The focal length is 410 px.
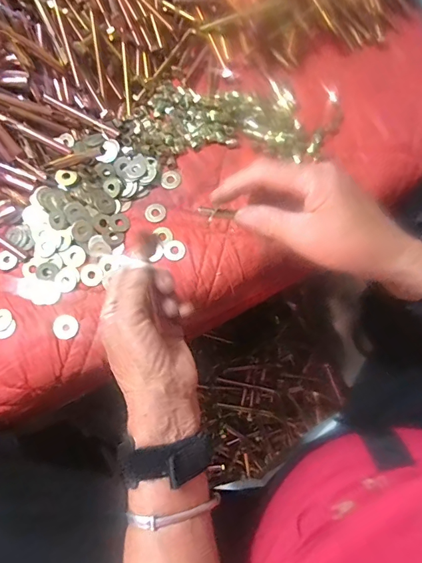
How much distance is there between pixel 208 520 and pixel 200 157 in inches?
13.65

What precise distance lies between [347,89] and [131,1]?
0.863 ft

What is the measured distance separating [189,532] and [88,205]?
1.016ft

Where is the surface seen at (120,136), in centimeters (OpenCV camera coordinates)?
(-9.9, -16.0, 44.8)

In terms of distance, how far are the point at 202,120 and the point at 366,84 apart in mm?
199

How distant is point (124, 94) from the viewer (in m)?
0.460

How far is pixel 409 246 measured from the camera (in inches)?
10.96

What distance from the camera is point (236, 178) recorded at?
29.3cm

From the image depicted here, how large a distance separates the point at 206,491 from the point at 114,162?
331 mm

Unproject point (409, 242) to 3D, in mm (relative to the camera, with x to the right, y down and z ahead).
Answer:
(137, -27, 280)

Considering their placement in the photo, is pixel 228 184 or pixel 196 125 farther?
pixel 196 125

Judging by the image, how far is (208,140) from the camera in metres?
0.453

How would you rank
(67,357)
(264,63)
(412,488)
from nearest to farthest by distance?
(412,488), (67,357), (264,63)

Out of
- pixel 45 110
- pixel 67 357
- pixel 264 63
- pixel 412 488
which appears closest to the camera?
pixel 412 488

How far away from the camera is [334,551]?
27.0 centimetres

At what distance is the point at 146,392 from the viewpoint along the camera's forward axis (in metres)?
0.290

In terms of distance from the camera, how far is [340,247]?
281 millimetres

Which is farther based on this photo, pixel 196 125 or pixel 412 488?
pixel 196 125

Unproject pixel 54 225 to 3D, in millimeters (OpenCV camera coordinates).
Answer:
(-161, -57, 419)

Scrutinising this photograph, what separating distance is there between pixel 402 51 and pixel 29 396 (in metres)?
0.565

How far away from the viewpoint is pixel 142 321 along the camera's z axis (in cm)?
30.3

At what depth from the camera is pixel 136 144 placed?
44.5cm
